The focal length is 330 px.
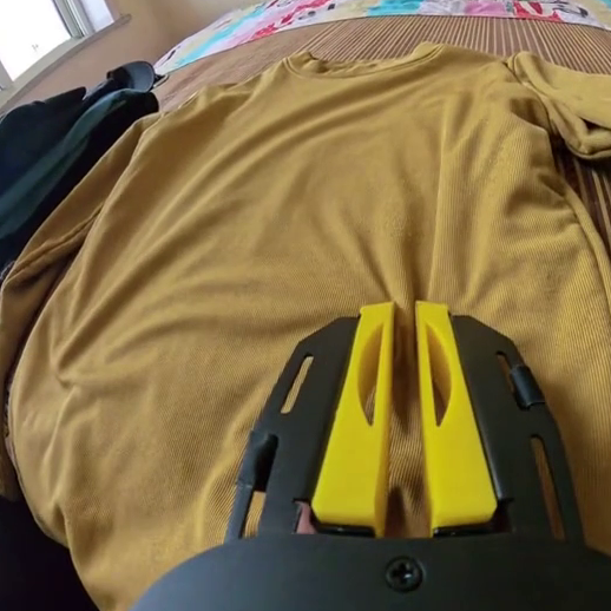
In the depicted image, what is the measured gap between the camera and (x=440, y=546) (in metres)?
0.043

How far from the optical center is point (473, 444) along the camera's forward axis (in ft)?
0.211

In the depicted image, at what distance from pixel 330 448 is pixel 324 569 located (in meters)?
0.030

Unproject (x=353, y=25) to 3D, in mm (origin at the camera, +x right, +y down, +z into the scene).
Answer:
(57, -619, 586)

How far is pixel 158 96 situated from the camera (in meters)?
0.729

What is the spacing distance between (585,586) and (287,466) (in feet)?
0.212

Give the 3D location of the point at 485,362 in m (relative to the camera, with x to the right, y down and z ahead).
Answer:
(0.051, 0.016, 0.084)

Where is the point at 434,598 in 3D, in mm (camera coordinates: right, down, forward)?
(16, 45, 36)

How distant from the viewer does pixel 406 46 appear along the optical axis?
0.434 m

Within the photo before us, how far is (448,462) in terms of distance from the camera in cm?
6.2

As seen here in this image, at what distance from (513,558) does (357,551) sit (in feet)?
0.087

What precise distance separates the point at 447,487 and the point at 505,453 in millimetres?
16

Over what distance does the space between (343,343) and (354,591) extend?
71mm

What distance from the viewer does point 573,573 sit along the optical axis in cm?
3.0

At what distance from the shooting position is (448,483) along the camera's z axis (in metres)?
0.059

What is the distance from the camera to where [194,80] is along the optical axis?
26.75 inches

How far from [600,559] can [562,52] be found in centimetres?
61.6

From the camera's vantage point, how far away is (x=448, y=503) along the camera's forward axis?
55 mm
